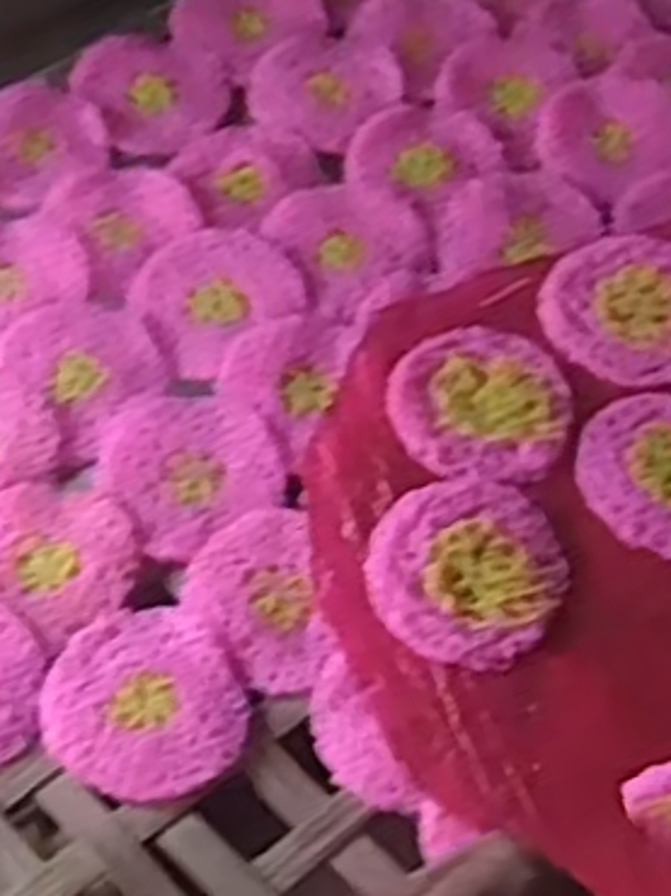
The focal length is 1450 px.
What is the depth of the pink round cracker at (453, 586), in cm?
59.3
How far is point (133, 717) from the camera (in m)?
0.57
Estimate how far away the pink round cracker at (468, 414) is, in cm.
63.3
